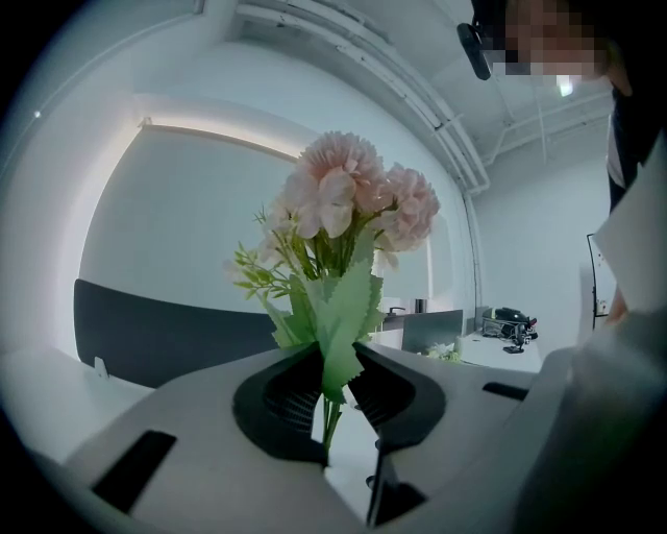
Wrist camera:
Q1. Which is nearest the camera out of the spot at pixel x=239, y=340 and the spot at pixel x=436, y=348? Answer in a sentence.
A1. The spot at pixel x=239, y=340 is closest.

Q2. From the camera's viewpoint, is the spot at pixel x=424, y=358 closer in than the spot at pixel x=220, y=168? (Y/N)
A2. Y.

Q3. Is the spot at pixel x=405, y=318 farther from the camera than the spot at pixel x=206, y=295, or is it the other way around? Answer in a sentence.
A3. It's the spot at pixel x=405, y=318.

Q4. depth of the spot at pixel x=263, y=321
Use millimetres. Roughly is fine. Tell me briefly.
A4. Close to 363 millimeters.

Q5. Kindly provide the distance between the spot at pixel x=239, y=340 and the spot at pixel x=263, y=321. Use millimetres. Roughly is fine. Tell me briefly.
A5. Approximately 76 millimeters.

